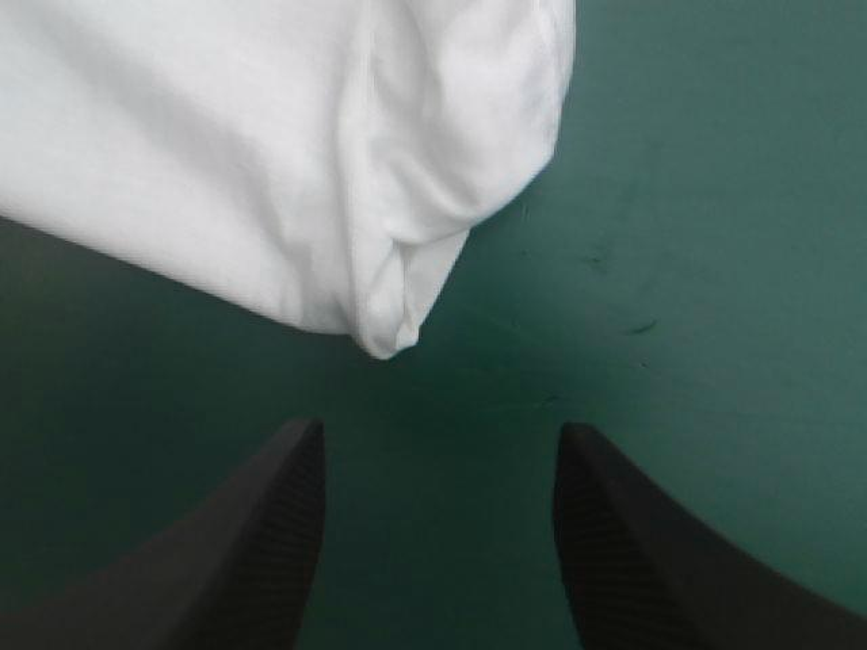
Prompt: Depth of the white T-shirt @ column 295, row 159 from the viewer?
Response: 174 millimetres.

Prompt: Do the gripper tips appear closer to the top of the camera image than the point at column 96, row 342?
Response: No.

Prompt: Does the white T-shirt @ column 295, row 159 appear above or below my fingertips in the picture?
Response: Above.

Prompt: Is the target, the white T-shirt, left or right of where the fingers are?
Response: Left.

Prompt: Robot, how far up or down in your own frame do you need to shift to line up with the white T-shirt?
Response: Up 44 millimetres.

